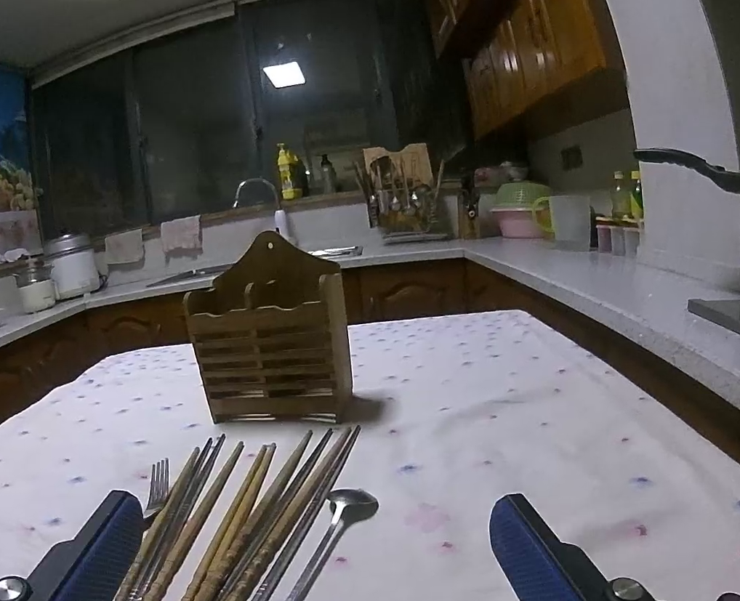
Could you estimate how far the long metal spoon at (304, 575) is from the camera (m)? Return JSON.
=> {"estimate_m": 0.214}
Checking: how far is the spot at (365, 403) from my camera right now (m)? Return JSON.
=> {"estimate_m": 0.451}
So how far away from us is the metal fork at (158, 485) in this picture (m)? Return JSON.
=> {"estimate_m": 0.314}
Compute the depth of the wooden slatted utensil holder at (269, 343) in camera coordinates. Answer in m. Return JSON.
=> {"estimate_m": 0.410}
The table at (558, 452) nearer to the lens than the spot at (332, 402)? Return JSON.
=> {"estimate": true}
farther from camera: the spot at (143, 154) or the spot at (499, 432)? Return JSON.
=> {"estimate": "spot at (143, 154)"}
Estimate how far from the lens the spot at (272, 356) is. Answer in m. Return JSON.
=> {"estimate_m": 0.412}
